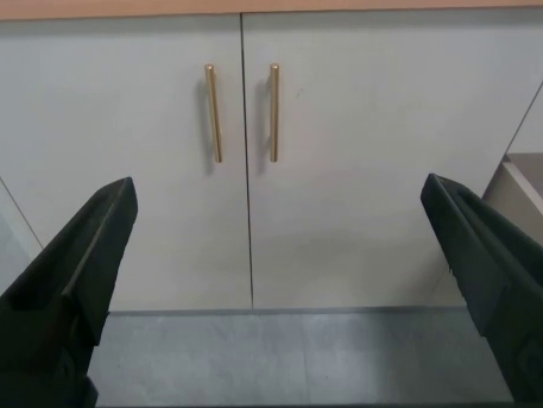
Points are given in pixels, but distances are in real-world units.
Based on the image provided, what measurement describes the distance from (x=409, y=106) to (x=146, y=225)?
1.651ft

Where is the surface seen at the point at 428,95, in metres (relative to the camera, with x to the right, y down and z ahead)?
(0.224, -0.155, 0.562)

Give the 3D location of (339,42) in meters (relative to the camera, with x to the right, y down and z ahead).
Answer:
(0.087, -0.208, 0.500)

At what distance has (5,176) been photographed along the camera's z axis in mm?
631

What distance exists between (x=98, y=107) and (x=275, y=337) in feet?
2.43

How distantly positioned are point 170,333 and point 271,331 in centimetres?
27.7

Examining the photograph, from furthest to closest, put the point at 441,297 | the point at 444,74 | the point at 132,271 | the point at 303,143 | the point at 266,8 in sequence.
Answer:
1. the point at 441,297
2. the point at 132,271
3. the point at 303,143
4. the point at 444,74
5. the point at 266,8

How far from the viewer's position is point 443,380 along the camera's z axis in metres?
0.94

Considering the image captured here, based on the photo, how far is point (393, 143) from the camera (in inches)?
24.36

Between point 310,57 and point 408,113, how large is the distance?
17.6 centimetres

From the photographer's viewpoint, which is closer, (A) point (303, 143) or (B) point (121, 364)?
(A) point (303, 143)

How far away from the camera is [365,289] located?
915mm

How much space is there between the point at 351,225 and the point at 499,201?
25.7cm

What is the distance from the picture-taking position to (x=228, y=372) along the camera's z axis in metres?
0.96

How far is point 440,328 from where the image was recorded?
1034 mm

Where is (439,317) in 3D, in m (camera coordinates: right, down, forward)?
(0.455, 0.308, 1.061)

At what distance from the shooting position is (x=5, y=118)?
55.4 centimetres

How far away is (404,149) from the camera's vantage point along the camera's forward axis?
2.064 feet

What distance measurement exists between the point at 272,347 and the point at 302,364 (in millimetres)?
88

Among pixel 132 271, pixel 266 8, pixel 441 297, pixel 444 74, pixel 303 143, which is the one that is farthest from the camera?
pixel 441 297

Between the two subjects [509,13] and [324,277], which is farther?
[324,277]

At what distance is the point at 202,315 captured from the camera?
3.550 ft

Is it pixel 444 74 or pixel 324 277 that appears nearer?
pixel 444 74
